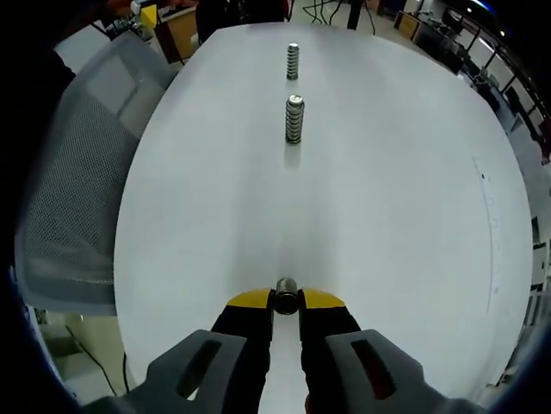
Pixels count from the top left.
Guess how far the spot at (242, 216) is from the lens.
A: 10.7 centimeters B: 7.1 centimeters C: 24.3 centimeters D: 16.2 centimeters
D
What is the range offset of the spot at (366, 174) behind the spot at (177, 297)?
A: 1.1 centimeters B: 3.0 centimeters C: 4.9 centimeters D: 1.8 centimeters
B
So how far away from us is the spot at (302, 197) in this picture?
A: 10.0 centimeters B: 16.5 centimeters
B
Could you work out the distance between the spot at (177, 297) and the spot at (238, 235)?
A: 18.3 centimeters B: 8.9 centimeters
B
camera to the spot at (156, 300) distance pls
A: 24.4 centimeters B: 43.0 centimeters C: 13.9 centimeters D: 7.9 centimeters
C
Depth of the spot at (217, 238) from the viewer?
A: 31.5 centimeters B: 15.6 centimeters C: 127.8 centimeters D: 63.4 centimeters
B
